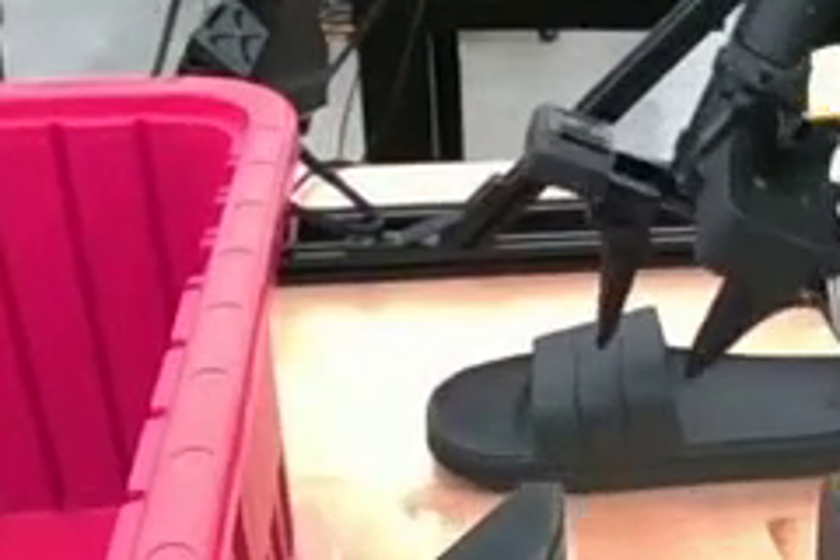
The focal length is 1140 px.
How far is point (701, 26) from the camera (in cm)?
64.5
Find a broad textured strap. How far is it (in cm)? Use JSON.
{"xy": [603, 390], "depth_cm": 53.4}
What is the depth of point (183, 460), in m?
0.25
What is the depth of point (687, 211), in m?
0.49
